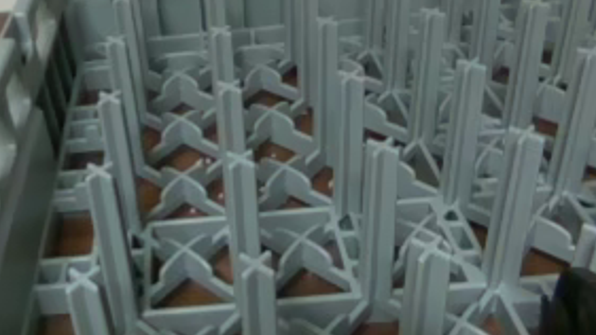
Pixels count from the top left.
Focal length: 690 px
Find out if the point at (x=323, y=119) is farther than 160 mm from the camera Yes
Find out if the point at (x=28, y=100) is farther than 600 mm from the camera No
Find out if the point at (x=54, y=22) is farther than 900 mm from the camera No
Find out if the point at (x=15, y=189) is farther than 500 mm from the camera No
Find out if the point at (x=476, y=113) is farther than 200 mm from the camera Yes
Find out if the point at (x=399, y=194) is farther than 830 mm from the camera No
